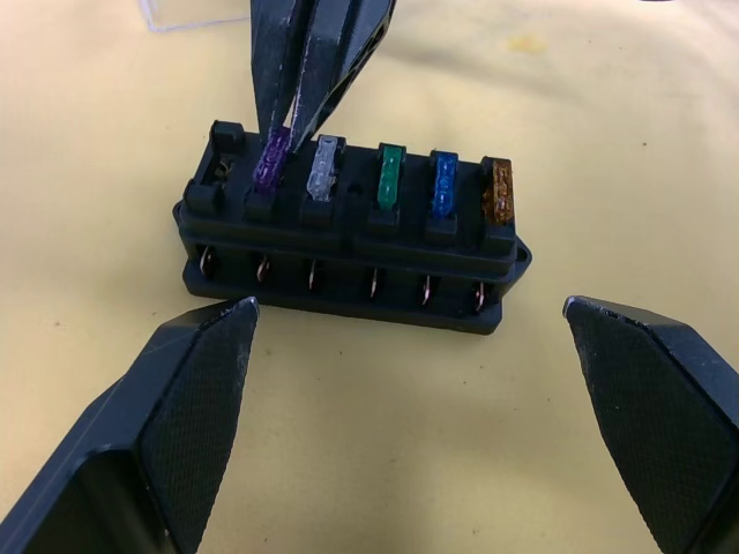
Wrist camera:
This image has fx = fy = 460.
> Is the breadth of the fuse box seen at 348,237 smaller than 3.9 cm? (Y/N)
N
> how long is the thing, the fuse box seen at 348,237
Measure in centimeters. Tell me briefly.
Measured end to end, the fuse box seen at 348,237 is approximately 10.6 cm.
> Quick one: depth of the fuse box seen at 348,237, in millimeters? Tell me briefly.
Looking through the camera, the fuse box seen at 348,237 is about 123 mm away.
